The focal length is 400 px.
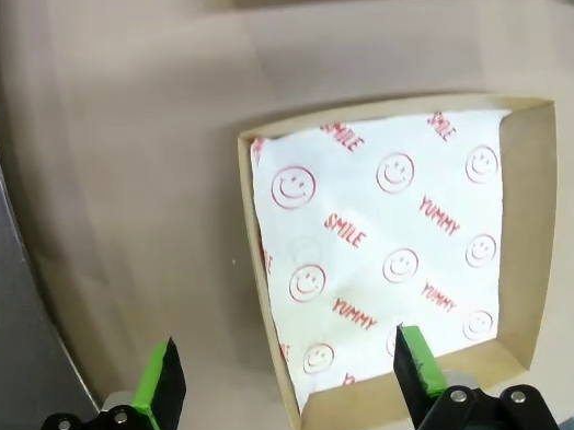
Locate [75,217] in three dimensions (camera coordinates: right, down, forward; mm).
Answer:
(-92, 1, 155)

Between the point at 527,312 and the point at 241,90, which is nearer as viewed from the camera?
the point at 241,90

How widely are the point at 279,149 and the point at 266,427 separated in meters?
0.153

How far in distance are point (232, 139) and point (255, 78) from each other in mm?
26

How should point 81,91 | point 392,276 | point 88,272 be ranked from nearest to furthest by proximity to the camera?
1. point 81,91
2. point 88,272
3. point 392,276

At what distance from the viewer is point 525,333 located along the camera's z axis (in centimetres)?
18.1

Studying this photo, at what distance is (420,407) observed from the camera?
101 millimetres

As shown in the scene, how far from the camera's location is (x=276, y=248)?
0.165 meters

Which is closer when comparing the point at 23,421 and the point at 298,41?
the point at 298,41

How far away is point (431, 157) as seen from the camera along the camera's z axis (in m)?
0.161

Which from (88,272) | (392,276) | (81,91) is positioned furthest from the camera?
(392,276)

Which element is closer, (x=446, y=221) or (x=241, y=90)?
(x=241, y=90)

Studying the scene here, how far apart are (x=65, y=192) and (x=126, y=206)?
1.14 inches

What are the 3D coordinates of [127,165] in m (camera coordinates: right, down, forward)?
(-0.065, -0.020, 0.153)

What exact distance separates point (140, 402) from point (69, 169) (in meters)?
0.103

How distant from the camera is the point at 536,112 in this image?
14.8 centimetres

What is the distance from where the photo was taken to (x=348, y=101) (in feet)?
0.520

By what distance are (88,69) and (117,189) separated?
0.170 feet

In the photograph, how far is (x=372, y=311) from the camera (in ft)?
0.617

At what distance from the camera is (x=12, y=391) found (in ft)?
0.558

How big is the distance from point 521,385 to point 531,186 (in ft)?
0.359

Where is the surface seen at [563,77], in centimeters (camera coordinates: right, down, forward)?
(14.9, -7.5, 16.9)

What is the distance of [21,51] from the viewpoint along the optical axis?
13.2 centimetres
